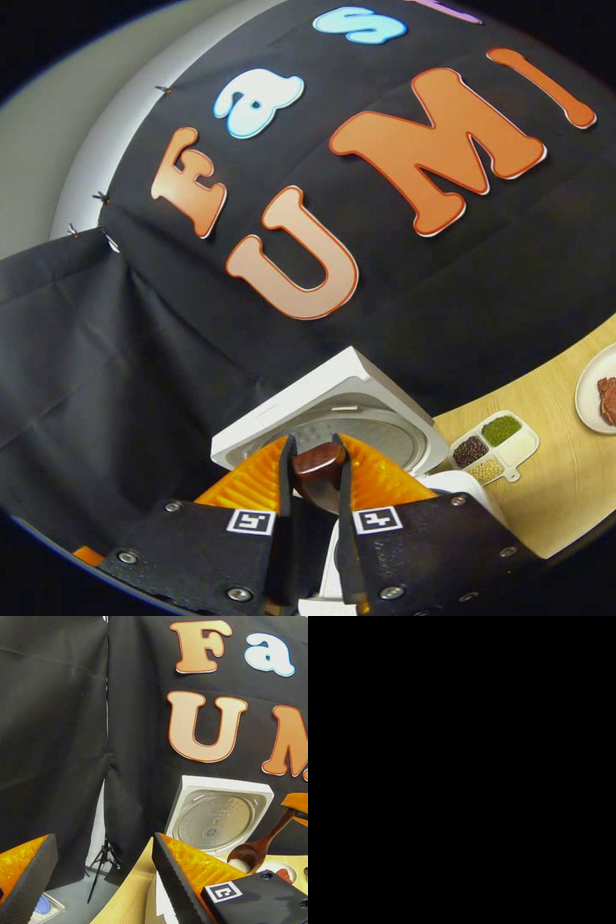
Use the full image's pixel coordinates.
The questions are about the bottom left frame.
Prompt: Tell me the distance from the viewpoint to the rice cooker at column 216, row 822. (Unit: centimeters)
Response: 47.2

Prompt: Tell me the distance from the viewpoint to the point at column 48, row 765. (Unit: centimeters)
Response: 57.2

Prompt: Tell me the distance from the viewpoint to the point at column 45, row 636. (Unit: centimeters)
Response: 41.3

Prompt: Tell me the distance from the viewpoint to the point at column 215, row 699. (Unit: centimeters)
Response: 76.0

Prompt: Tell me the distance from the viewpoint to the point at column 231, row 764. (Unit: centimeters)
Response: 80.4

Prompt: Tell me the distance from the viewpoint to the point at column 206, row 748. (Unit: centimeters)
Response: 82.0

